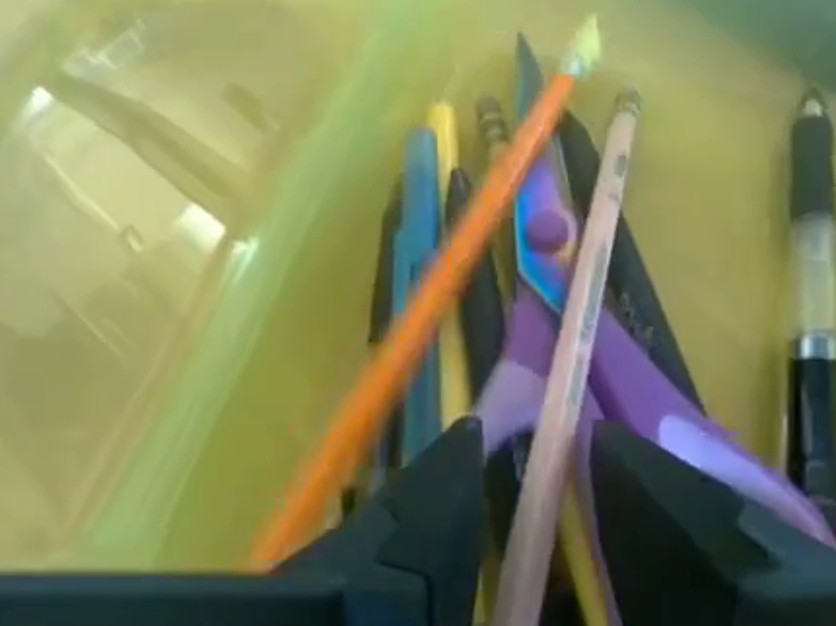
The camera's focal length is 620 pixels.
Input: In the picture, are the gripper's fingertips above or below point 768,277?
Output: below
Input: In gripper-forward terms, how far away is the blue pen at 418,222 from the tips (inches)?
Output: about 2.0 in
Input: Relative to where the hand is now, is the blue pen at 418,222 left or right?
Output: left
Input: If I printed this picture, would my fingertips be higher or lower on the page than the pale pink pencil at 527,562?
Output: higher
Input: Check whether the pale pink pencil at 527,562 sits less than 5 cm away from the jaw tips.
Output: yes
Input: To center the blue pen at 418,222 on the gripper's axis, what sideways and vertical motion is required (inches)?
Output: 1.0 in to the left / 1.3 in up
